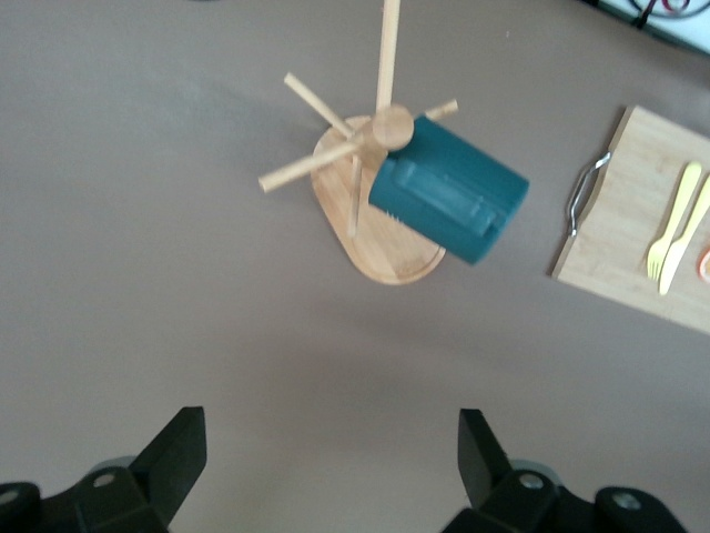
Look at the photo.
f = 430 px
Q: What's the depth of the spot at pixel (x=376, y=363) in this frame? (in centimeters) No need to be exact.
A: 60 cm
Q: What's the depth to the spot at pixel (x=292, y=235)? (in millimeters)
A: 544 mm
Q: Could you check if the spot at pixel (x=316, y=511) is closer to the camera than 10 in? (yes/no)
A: no
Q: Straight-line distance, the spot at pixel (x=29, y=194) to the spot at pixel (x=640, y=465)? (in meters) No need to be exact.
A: 0.95 m
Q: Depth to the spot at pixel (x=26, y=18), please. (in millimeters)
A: 458 mm
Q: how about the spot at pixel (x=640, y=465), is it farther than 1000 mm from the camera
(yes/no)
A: no
